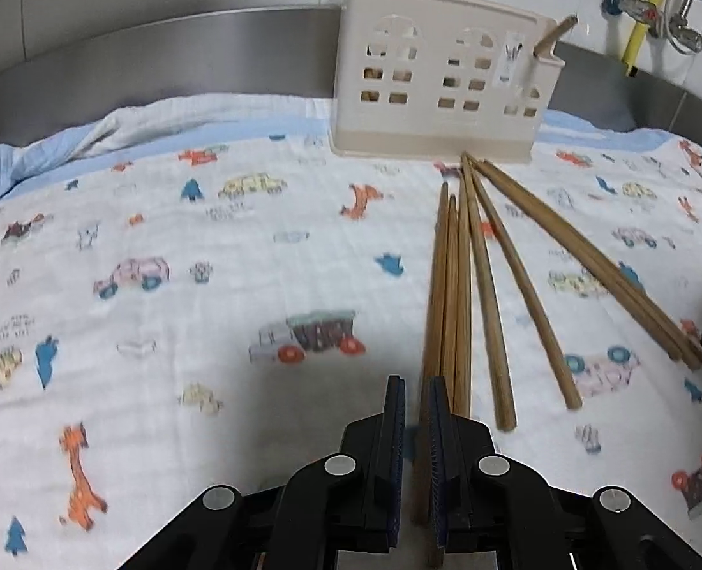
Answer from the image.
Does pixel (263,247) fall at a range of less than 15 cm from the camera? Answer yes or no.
no
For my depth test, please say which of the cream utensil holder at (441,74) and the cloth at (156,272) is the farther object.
cream utensil holder
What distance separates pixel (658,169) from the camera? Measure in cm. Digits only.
39.1
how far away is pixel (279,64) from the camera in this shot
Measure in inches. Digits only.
13.3
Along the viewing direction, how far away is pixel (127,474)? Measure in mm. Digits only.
131
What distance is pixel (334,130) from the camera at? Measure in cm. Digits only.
30.8
